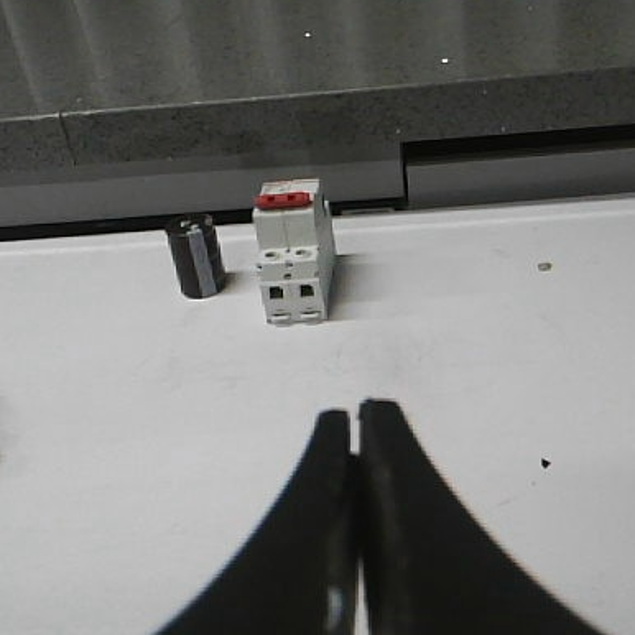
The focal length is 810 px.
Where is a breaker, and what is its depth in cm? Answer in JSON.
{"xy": [292, 213], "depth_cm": 45.1}
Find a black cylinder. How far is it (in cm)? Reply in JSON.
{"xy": [193, 234], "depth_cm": 48.5}
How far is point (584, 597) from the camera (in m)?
0.29
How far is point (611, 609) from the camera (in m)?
0.29
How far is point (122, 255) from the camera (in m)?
0.57
